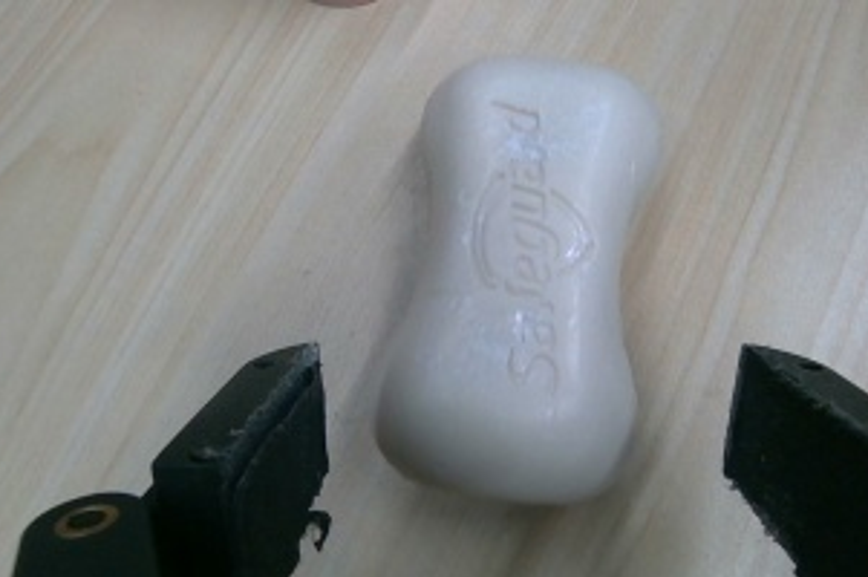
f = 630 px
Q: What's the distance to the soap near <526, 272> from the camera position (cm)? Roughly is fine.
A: 11 cm or so.
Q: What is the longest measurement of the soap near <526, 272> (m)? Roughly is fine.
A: Maybe 0.09 m.
